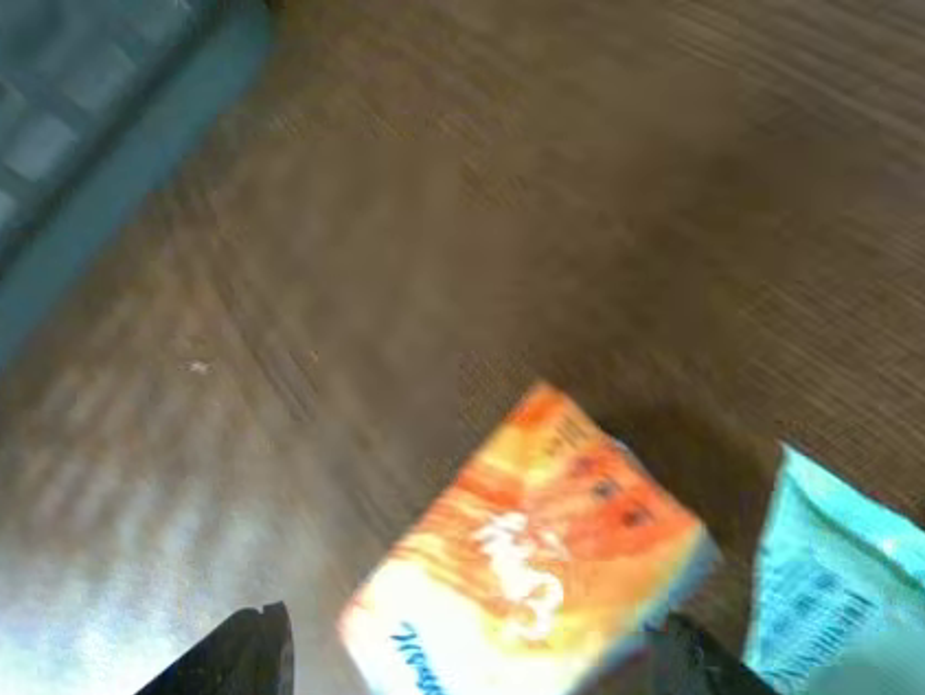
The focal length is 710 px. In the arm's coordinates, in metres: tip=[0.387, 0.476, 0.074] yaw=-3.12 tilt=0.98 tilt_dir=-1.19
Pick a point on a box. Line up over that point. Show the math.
Box: pixel (529, 562)
Going straight down, the gripper lands at: (574, 682)
Error right in the image ≈ -0.008 m
Error up in the image ≈ 0.023 m
Image right, in the arm's axes = (cos(yaw), sin(yaw)) = (cos(-3.12), sin(-3.12)) = (-1.000, -0.022)
Image up, in the arm's axes = (-sin(yaw), cos(yaw)) = (0.022, -1.000)
Move = error right · image right + error up · image up = -0.008 · (-1.000, -0.022) + 0.023 · (0.022, -1.000) = (0.009, -0.023) m
Goal = tip + move = (0.387, 0.476) + (0.009, -0.023) = (0.396, 0.453) m
Length of the move = √(0.009² + (-0.023)²) = 0.025 m
Lined up before moving (within 0.02 m)? 0.025 ≥ 0.02, so no
